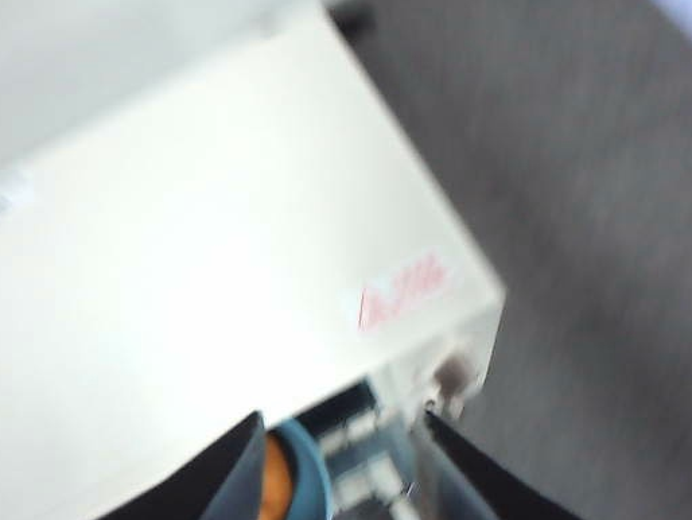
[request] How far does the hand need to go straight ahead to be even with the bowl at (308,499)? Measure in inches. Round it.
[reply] The bowl at (308,499) is 7 in ahead.
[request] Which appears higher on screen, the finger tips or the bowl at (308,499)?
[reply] In the photo, the finger tips appear higher than the bowl at (308,499).
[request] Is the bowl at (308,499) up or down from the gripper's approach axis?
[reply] You'd move down.
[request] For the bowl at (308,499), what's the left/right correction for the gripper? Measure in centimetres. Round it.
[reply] 2 cm to the left, more or less.
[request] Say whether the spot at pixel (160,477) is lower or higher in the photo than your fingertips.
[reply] In the photo, the spot at pixel (160,477) appears lower than the fingertips.
